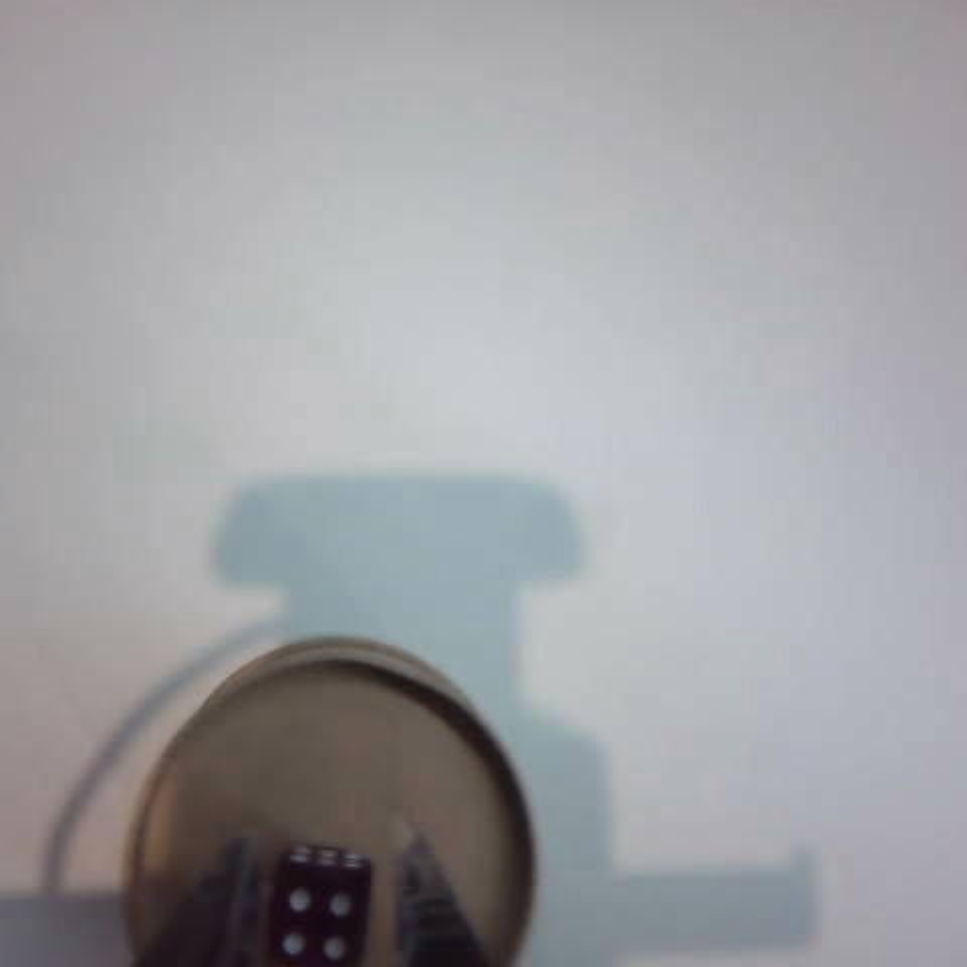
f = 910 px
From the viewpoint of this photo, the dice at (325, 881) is 11.2 cm away.
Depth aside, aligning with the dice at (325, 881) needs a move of 0.2 cm left and 1.8 cm down.
